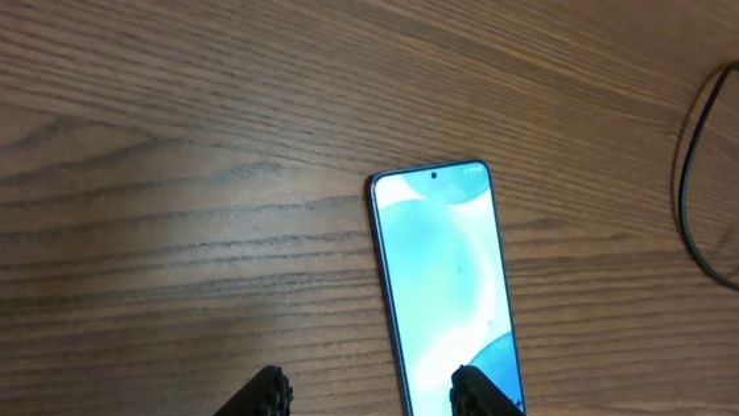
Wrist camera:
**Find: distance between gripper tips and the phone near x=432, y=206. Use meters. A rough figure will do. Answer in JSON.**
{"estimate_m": 0.15}

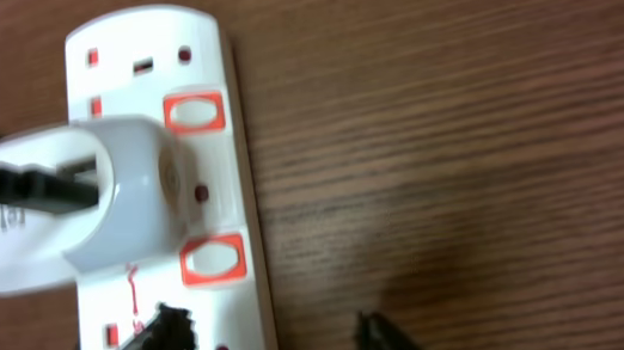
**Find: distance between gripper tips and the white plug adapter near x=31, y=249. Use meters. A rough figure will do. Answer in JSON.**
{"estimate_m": 0.07}

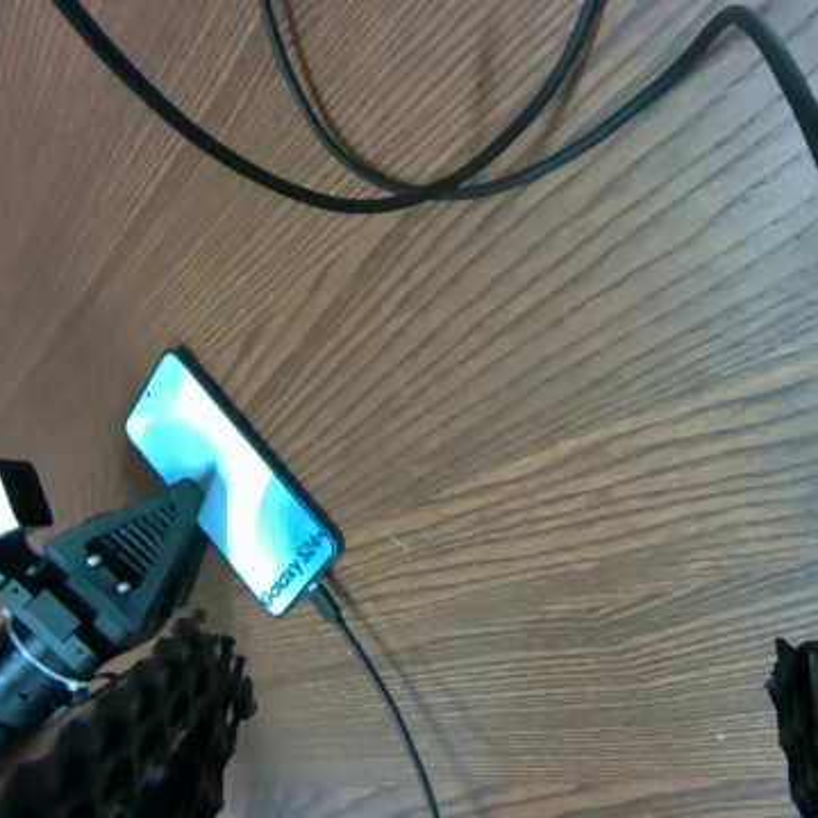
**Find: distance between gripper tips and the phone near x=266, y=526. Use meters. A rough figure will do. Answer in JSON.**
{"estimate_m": 0.37}

